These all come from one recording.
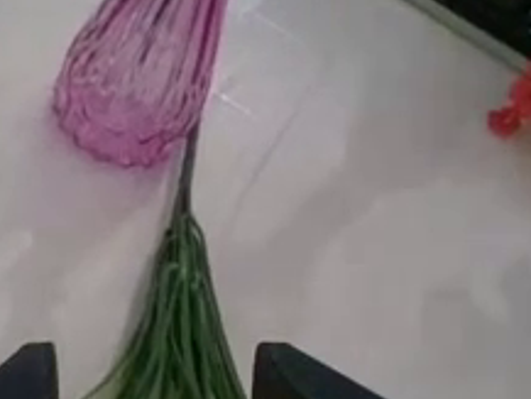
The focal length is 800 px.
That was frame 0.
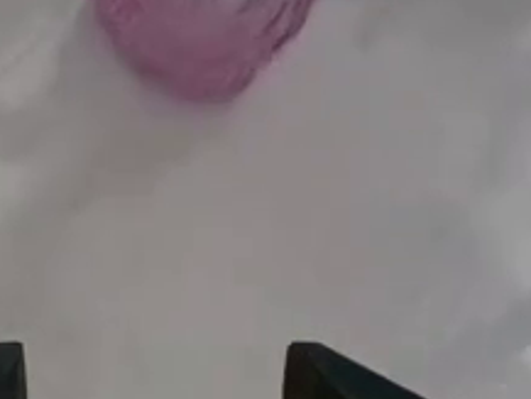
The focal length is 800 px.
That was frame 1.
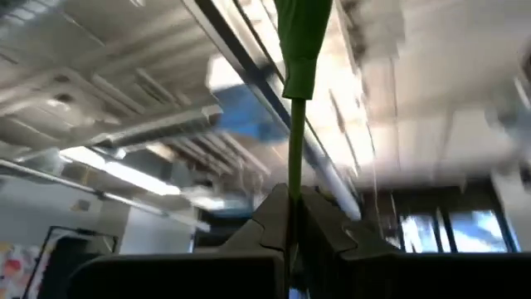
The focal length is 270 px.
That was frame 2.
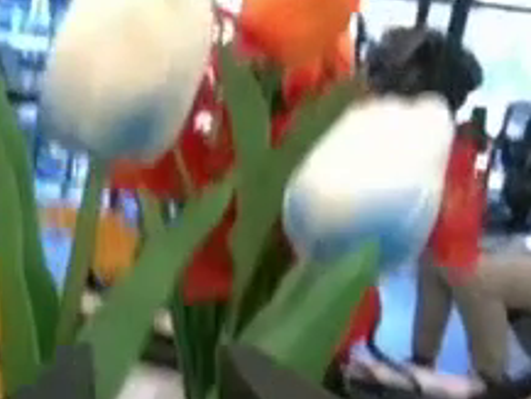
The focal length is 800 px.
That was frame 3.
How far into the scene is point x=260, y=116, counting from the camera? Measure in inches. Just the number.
11.7
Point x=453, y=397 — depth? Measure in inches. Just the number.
33.8
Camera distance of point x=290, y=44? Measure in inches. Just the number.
11.3
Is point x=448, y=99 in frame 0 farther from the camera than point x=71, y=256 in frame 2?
no
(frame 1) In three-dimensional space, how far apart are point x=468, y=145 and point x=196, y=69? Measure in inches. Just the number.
5.4
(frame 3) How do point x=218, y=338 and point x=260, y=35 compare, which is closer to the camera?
point x=260, y=35
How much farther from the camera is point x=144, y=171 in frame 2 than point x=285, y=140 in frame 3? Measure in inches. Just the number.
106.4
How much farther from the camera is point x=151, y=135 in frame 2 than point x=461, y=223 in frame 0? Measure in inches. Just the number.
73.5
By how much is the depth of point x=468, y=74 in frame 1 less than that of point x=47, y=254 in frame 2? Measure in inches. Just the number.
95.3
